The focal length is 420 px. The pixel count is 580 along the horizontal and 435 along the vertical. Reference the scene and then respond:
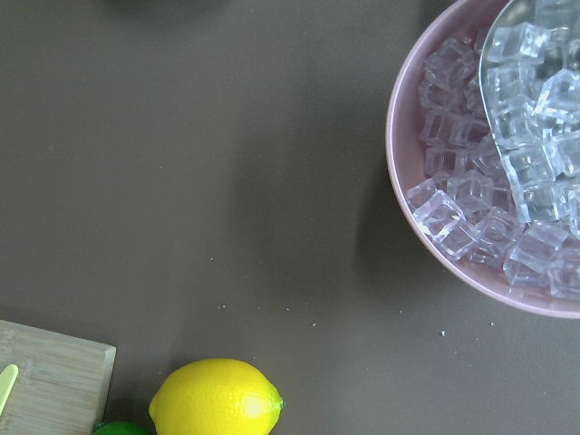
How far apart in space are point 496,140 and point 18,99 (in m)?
0.391

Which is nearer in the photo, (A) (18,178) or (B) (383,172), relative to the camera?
(B) (383,172)

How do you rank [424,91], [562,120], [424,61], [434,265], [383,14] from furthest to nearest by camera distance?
[383,14] > [434,265] > [424,91] > [424,61] > [562,120]

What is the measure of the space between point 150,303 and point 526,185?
29.0 cm

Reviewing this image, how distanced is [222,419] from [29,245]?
0.229 metres

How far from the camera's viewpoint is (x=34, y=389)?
0.334 m

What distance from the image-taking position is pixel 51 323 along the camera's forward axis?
0.354 m

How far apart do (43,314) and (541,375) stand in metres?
0.404

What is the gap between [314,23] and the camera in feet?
1.172

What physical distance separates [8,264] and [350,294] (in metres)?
0.294

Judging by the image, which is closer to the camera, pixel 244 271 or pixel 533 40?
pixel 533 40

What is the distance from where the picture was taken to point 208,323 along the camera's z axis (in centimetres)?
34.3

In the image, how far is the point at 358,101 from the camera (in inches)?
13.69

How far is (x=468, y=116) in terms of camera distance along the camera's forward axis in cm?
27.7

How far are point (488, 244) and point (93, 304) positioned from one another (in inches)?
12.21

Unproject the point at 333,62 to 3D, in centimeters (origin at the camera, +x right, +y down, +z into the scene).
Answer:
(3.5, -12.9, 35.3)

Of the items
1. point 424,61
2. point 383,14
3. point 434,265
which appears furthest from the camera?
point 383,14

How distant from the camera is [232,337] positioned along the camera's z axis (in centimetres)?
34.0

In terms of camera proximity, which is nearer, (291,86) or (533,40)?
(533,40)

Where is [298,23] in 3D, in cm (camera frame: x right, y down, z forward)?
(0.6, -16.5, 35.8)

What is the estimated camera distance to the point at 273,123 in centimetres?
35.2

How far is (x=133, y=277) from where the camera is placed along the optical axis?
1.154 ft

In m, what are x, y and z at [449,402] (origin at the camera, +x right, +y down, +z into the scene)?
(0.122, 0.143, 0.321)
